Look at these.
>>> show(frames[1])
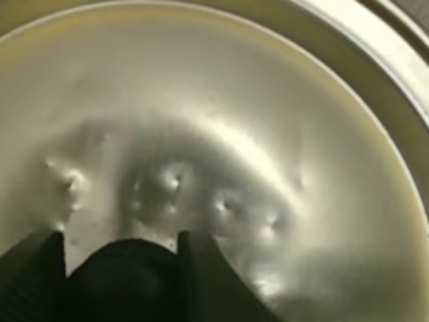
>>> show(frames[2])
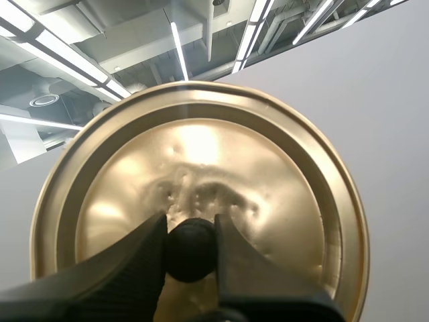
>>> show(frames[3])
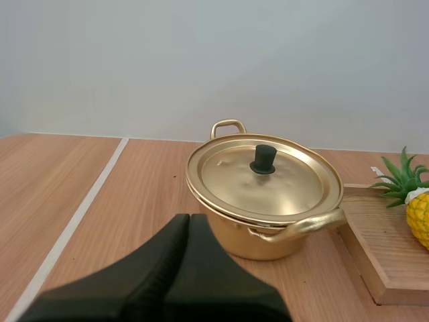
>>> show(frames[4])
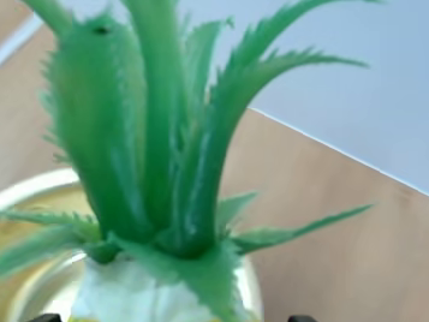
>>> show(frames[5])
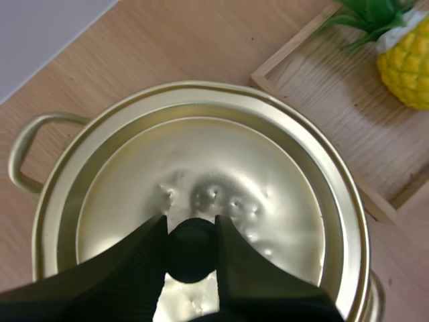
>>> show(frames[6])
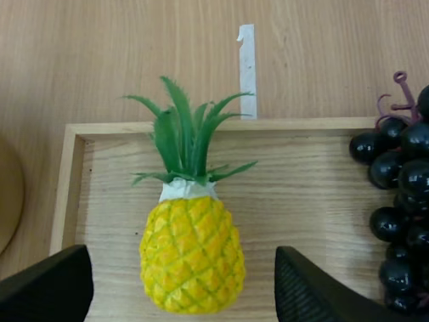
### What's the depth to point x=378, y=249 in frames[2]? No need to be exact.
15 inches from the camera.

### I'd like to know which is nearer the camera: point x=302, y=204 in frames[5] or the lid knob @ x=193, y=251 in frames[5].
Pretty sure it's the lid knob @ x=193, y=251 in frames[5].

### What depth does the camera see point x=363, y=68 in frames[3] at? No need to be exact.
17 inches, roughly.

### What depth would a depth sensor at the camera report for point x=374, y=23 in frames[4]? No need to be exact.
I'd estimate 10 inches.

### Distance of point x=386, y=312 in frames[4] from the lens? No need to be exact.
Its depth is about 11 inches.

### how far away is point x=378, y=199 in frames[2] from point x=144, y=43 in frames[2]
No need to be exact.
Roughly 110 inches in a straight line.

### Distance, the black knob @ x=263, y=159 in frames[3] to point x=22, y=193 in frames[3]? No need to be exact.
~12 inches

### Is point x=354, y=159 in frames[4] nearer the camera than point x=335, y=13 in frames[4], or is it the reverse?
The closer one is point x=335, y=13 in frames[4].

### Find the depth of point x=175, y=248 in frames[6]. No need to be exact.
Close to 6 inches.

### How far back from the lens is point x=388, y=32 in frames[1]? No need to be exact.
Estimated at 5 inches.

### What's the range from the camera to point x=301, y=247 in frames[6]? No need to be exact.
8 inches.

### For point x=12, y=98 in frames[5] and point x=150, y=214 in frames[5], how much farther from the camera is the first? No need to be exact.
Close to 4 inches.

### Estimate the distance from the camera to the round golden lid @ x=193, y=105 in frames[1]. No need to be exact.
6 inches or so.

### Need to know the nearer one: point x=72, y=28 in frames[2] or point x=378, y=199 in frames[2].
The nearer one is point x=378, y=199 in frames[2].

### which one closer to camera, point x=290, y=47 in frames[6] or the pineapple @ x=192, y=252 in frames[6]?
The pineapple @ x=192, y=252 in frames[6], by the look of it.

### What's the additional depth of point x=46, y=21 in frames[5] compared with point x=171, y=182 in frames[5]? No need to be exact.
Depth difference is 4 inches.

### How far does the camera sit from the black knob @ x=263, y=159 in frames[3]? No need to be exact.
Roughly 11 inches from the viewpoint.

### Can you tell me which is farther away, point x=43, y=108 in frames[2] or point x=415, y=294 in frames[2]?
The more distant is point x=43, y=108 in frames[2].

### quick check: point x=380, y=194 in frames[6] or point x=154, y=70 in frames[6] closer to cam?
Point x=380, y=194 in frames[6] is closest.

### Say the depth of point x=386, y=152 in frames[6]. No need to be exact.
About 7 inches from the camera.

